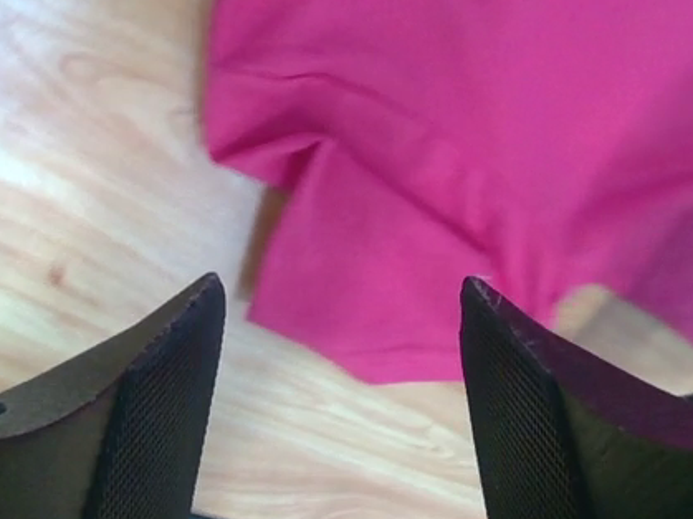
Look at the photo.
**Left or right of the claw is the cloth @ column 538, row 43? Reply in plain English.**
Right, as far as I can tell.

